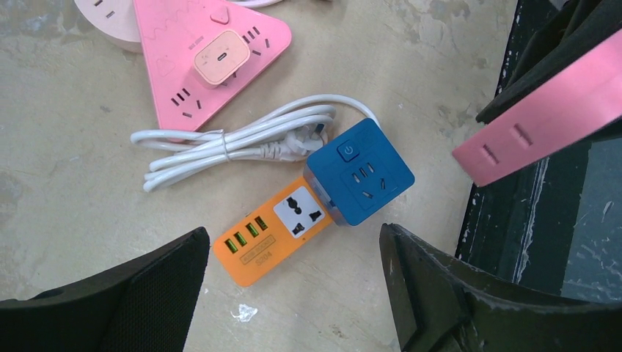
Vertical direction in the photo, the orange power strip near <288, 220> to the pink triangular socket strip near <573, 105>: up.
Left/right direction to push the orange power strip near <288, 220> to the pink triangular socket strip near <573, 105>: right.
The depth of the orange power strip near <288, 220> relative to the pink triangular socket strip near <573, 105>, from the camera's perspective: farther.
